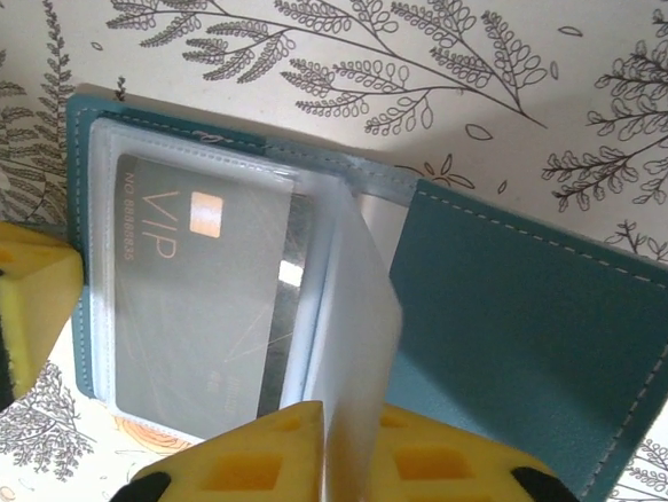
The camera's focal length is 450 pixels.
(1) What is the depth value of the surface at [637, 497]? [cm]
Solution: 12.9 centimetres.
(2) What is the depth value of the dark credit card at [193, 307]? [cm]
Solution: 12.7 centimetres.
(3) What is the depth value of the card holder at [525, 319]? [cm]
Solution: 8.9 centimetres.
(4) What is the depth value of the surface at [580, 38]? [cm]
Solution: 9.5 centimetres.
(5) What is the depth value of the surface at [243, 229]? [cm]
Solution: 11.6 centimetres.
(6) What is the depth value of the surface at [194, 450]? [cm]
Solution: 7.0 centimetres.
